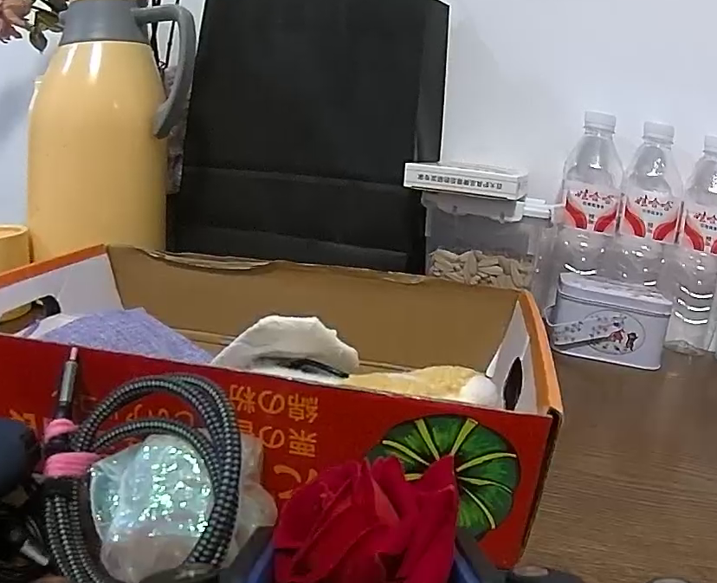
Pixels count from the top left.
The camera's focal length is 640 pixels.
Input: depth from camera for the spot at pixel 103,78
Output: ~0.529 m.
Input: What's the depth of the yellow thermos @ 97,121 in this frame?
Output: ~0.529 m.
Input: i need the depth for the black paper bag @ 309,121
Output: ~0.618 m.
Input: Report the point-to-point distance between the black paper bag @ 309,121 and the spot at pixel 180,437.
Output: ~0.460 m.
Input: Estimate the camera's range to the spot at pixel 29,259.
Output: ~0.541 m.
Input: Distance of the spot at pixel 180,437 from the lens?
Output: ~0.214 m.
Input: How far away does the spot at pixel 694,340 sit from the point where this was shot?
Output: ~0.607 m.
